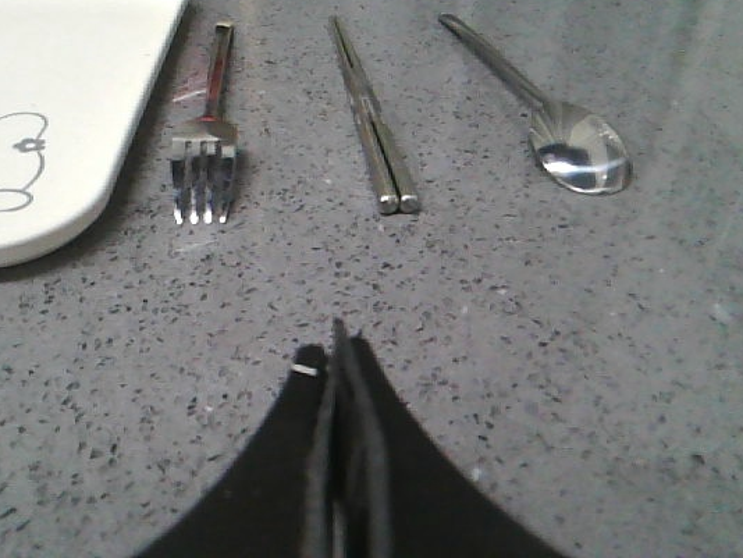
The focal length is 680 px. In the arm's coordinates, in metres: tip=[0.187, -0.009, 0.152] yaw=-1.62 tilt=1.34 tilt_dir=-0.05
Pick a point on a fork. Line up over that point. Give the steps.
Fork: at (212, 127)
Where the gripper would land: (347, 546)
Gap right in the image ≈ -0.045 m
Gap up in the image ≈ 0.147 m
Image right, in the arm's axes = (cos(yaw), sin(yaw)) = (cos(-1.62), sin(-1.62)) = (-0.049, -0.999)
Image up, in the arm's axes = (-sin(yaw), cos(yaw)) = (0.999, -0.049)
Move = gap right · image right + gap up · image up = -0.045 · (-0.049, -0.999) + 0.147 · (0.999, -0.049) = (0.149, 0.038) m
New position = tip + move = (0.187, -0.009) + (0.149, 0.038) = (0.336, 0.029) m
Length of the move = √(0.149² + 0.038²) = 0.154 m
Lined up before the move (within 0.02 m)? 0.154 ≥ 0.02, so no
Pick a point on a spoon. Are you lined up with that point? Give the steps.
Spoon: at (551, 121)
Where the gripper would land: (347, 546)
Gap right in the image ≈ 0.090 m
Gap up in the image ≈ 0.179 m
Image right, in the arm's axes = (cos(yaw), sin(yaw)) = (cos(-1.62), sin(-1.62)) = (-0.049, -0.999)
Image up, in the arm's axes = (-sin(yaw), cos(yaw)) = (0.999, -0.049)
Move = gap right · image right + gap up · image up = 0.090 · (-0.049, -0.999) + 0.179 · (0.999, -0.049) = (0.174, -0.099) m
New position = tip + move = (0.187, -0.009) + (0.174, -0.099) = (0.361, -0.108) m
Length of the move = √(0.174² + (-0.099)²) = 0.200 m
Lined up (within 0.02 m)? 0.200 ≥ 0.02, so no
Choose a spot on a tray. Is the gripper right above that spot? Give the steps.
Tray: at (9, 100)
Where the gripper would land: (347, 546)
Gap right in the image ≈ -0.140 m
Gap up in the image ≈ 0.193 m
Image right, in the arm's axes = (cos(yaw), sin(yaw)) = (cos(-1.62), sin(-1.62)) = (-0.049, -0.999)
Image up, in the arm's axes = (-sin(yaw), cos(yaw)) = (0.999, -0.049)
Move = gap right · image right + gap up · image up = -0.140 · (-0.049, -0.999) + 0.193 · (0.999, -0.049) = (0.200, 0.130) m
New position = tip + move = (0.187, -0.009) + (0.200, 0.130) = (0.387, 0.121) m
Length of the move = √(0.200² + 0.130²) = 0.239 m
Lined up (within 0.02 m)? 0.239 ≥ 0.02, so no
